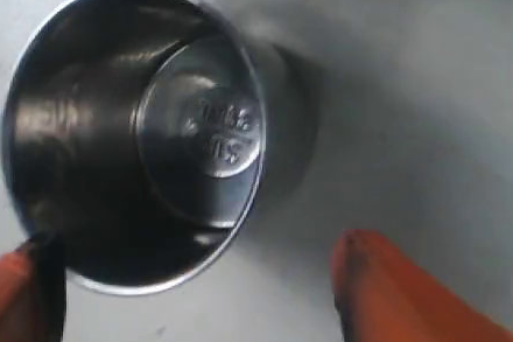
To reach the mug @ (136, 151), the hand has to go left.
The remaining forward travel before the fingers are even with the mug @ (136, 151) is 10.3 cm.
